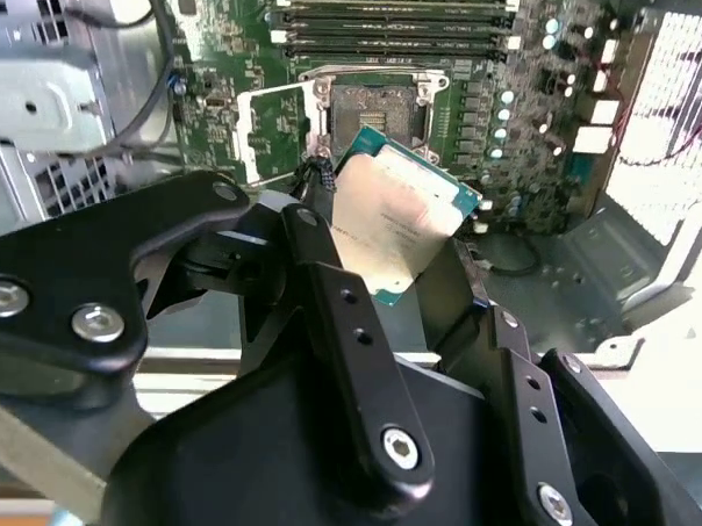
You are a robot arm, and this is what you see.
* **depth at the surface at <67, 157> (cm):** 30.8
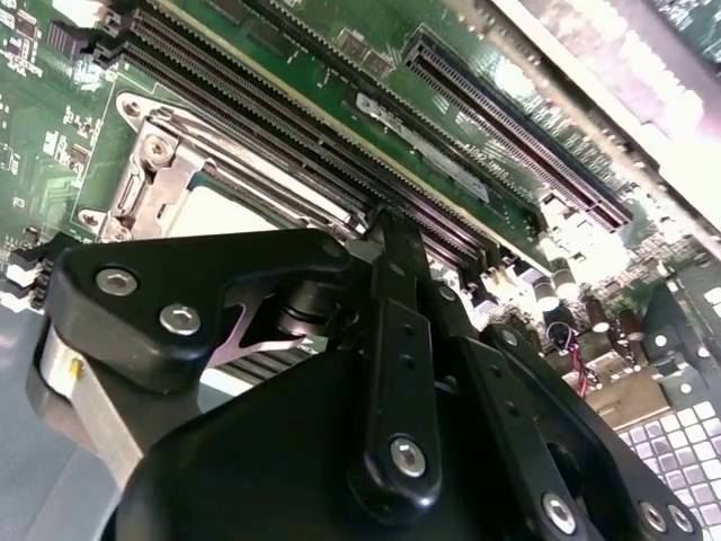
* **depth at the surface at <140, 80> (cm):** 13.5
